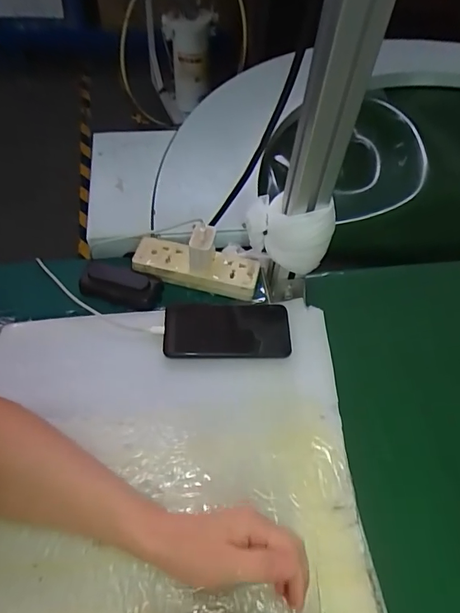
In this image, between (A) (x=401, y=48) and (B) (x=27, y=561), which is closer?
(B) (x=27, y=561)

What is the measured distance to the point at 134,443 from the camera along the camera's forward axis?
19.05 inches

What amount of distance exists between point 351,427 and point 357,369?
103mm

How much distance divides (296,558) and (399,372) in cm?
44.2

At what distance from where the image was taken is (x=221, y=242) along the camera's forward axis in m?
0.646

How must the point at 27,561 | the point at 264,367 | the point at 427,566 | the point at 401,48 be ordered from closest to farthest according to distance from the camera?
the point at 27,561 → the point at 264,367 → the point at 427,566 → the point at 401,48

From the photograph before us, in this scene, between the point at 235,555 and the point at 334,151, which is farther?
the point at 334,151

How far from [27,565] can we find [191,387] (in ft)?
0.763

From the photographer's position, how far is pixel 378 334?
712 millimetres

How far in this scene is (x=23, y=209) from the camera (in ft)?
6.435

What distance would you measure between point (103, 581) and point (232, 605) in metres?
0.120

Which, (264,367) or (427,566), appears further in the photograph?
(427,566)

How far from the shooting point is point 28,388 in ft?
1.612

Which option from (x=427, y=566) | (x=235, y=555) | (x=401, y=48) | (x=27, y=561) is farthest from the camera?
(x=401, y=48)

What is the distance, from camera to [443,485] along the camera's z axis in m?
0.705

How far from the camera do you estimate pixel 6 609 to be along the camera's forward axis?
1.275 feet

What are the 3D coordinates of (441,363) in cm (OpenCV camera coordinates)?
(33.7, 9.1, 69.9)

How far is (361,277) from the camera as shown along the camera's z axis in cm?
67.1

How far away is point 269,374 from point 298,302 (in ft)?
0.357

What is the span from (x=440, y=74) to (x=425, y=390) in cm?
74.7

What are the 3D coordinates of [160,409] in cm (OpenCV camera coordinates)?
(-8.1, 12.0, 50.8)

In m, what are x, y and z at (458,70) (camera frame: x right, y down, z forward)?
(0.522, -0.540, 1.005)

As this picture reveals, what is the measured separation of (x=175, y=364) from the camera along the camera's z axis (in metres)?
0.533
